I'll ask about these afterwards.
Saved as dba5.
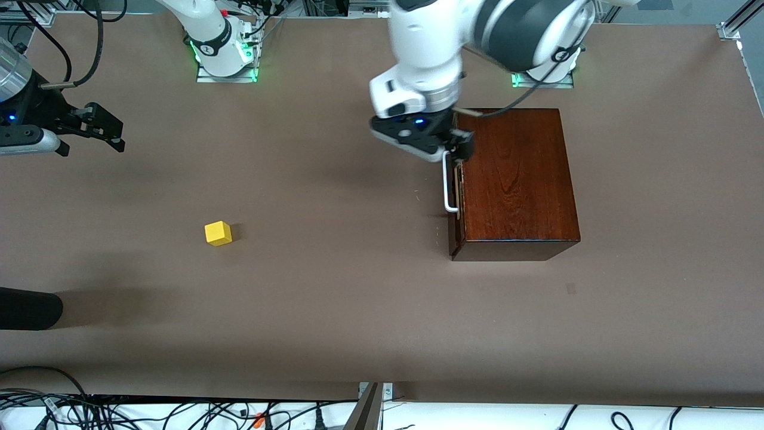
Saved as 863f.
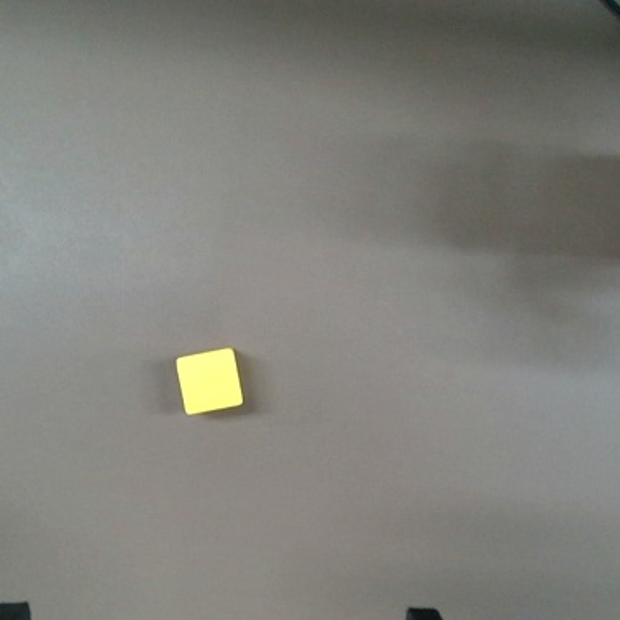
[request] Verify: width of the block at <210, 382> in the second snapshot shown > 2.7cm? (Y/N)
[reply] Y
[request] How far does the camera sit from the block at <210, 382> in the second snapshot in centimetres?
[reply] 54.6cm
